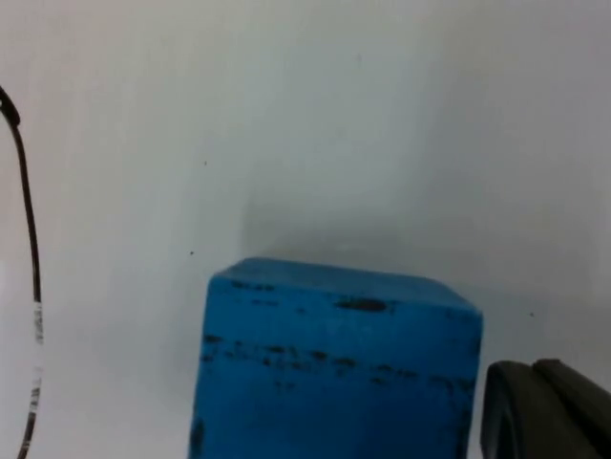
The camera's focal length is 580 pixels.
point column 323, row 356 depth from viewpoint:
105 millimetres.
distance the cube at column 334, row 363 to point column 84, row 143:
98 millimetres.
nearest pick (the cube at column 334, row 363, point column 406, row 142):
The cube at column 334, row 363.
